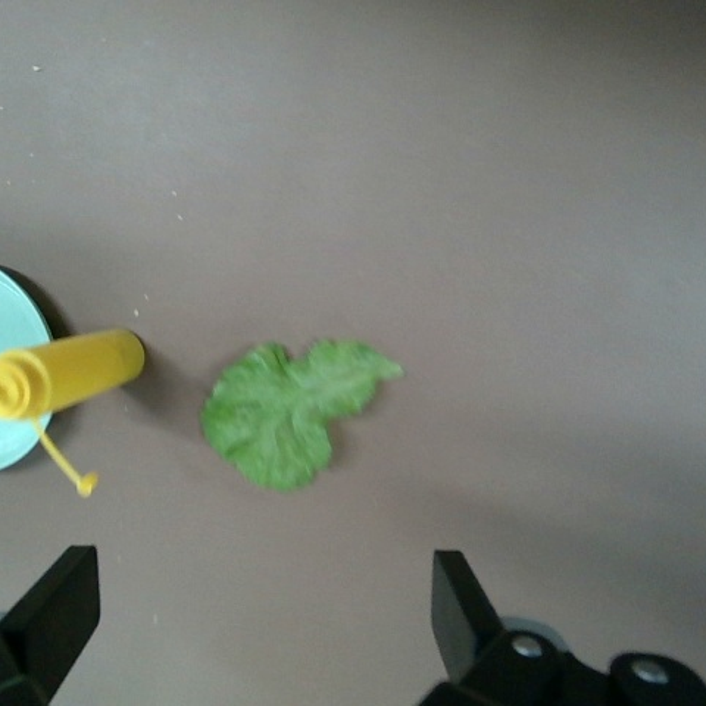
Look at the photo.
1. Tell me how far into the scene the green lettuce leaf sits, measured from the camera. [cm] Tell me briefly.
46.5 centimeters from the camera.
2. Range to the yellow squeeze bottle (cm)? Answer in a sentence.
It's 34.9 centimeters away.
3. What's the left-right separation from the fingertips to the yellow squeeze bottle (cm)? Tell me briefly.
Probably 16.0 centimeters left.
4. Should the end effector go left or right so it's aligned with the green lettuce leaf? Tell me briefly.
Left, that's it.
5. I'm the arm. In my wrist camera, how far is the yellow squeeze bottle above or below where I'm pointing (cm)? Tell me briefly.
2.1 centimeters up.
